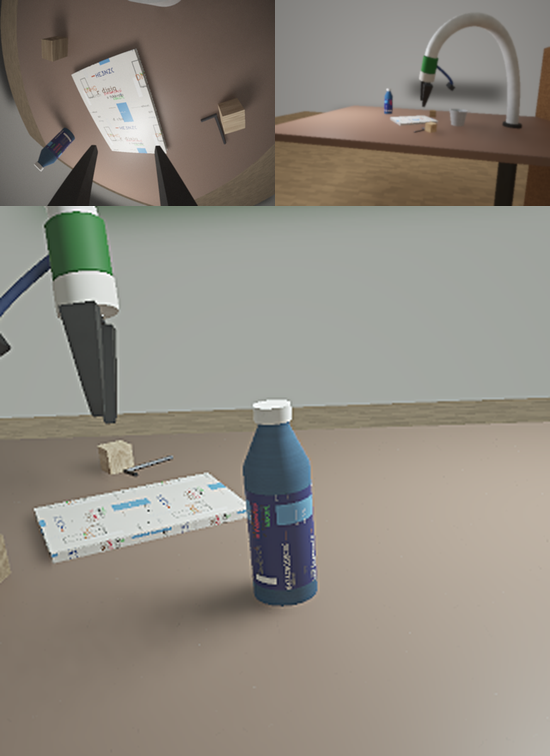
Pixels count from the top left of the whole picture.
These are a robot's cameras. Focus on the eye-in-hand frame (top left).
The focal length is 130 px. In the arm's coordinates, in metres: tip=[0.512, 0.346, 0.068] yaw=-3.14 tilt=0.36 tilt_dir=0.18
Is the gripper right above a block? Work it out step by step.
Block: at (232, 115)
Where the gripper would land: (147, 107)
Error right in the picture ≈ 0.132 m
Error up in the picture ≈ 0.030 m, ignoring height (the point only appears below the landing spot because of the viewpoint)
Picture right, in the arm's axes = (cos(yaw), sin(yaw)) = (cos(-3.14), sin(-3.14)) = (-1.000, -0.002)
Picture up, in the arm's axes = (-sin(yaw), cos(yaw)) = (0.002, -1.000)
Move = error right × picture right + error up × picture up = 0.132 × (-1.000, -0.002) + 0.030 × (0.002, -1.000) = (-0.132, -0.030) m
Target = tip + move = (0.512, 0.346) + (-0.132, -0.030) = (0.380, 0.316) m
Distance to move = √((-0.132)² + (-0.030)²) = 0.135 m
Lined up (within 0.02 m)? 0.135 ≥ 0.02, so no
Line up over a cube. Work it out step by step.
Cube: at (54, 48)
Where the gripper would land: (147, 107)
Error right in the picture ≈ -0.173 m
Error up in the picture ≈ 0.104 m
Picture right, in the arm's axes = (cos(yaw), sin(yaw)) = (cos(-3.14), sin(-3.14)) = (-1.000, -0.002)
Picture up, in the arm's axes = (-sin(yaw), cos(yaw)) = (0.002, -1.000)
Move = error right × picture right + error up × picture up = -0.173 × (-1.000, -0.002) + 0.104 × (0.002, -1.000) = (0.173, -0.104) m
Target = tip + move = (0.512, 0.346) + (0.173, -0.104) = (0.685, 0.242) m
Distance to move = √(0.173² + (-0.104)²) = 0.202 m
Lined up before the move (within 0.02 m)? 0.202 ≥ 0.02, so no
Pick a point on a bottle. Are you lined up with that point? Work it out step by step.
Bottle: at (54, 148)
Where the gripper would land: (147, 107)
Error right in the picture ≈ -0.251 m
Error up in the picture ≈ -0.166 m
Picture right, in the arm's axes = (cos(yaw), sin(yaw)) = (cos(-3.14), sin(-3.14)) = (-1.000, -0.002)
Picture up, in the arm's axes = (-sin(yaw), cos(yaw)) = (0.002, -1.000)
Move = error right × picture right + error up × picture up = -0.251 × (-1.000, -0.002) + (-0.166) × (0.002, -1.000) = (0.251, 0.167) m
Target = tip + move = (0.512, 0.346) + (0.251, 0.167) = (0.763, 0.513) m
Distance to move = √(0.251² + 0.167²) = 0.301 m
Lined up (within 0.02 m)? 0.301 ≥ 0.02, so no
